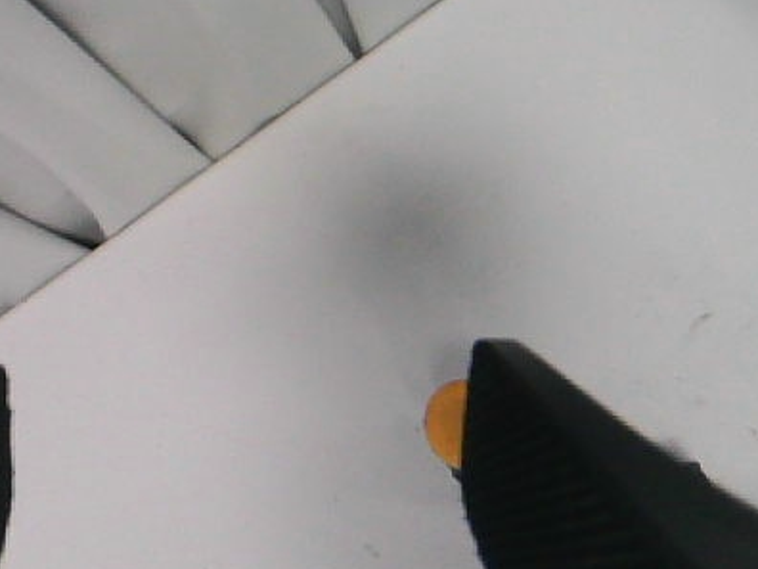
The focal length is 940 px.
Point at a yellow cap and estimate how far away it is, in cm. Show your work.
Pixel: (443, 422)
Endpoints: (441, 457), (447, 383)
Span in the image = sqrt((447 - 441)**2 + (457 - 383)**2) = 74 px
Physical span ~ 3.4 cm
Depth = focal length * physical span / span in the image = 940 * 3.4 / 74 = 43.2 cm
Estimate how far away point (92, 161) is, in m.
0.548
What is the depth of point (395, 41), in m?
0.621
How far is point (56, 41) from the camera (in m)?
0.455
